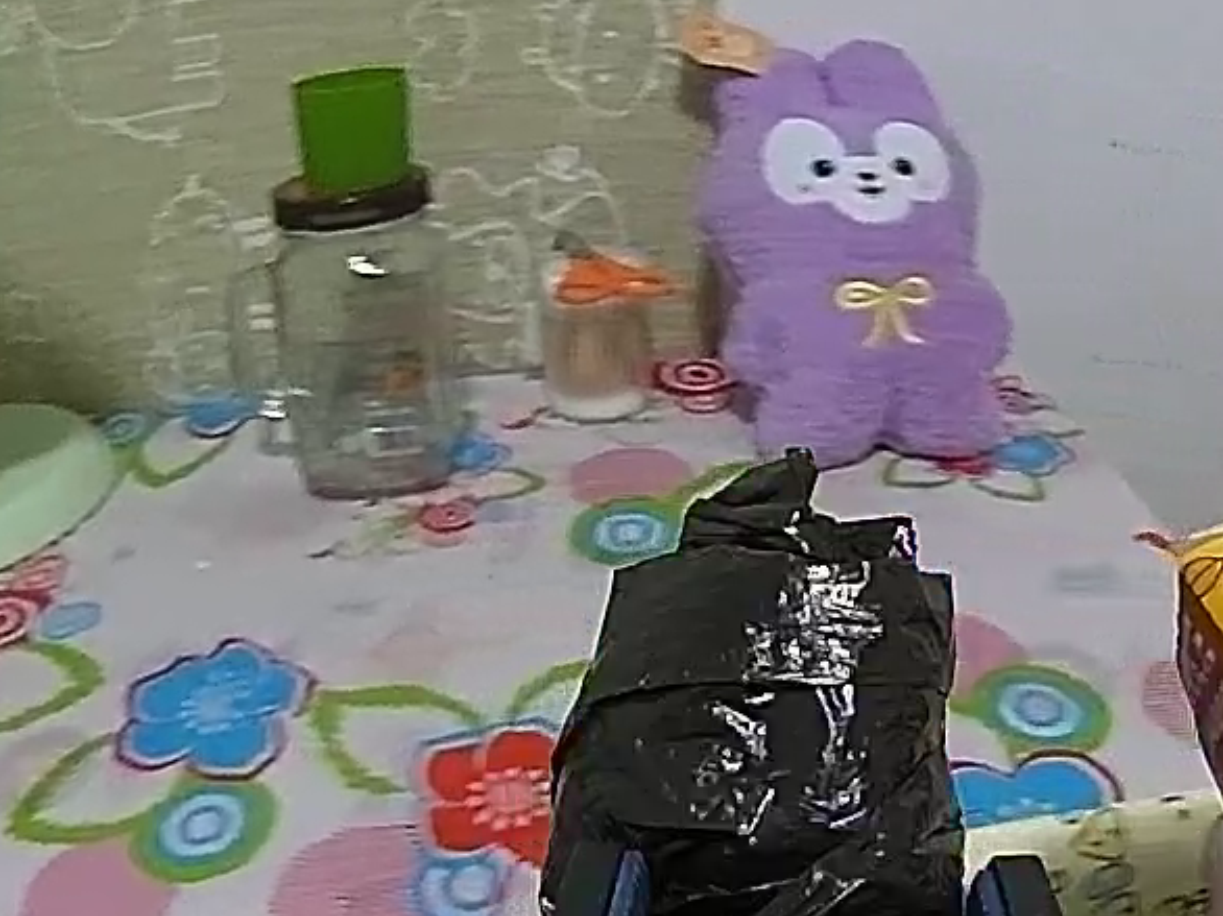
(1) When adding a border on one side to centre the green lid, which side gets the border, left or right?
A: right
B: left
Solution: B: left
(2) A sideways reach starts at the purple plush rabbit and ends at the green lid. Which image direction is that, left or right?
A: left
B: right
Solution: A: left
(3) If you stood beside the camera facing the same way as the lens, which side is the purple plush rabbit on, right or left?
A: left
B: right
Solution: B: right
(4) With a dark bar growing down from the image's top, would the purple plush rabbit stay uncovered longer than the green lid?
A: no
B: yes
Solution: B: yes
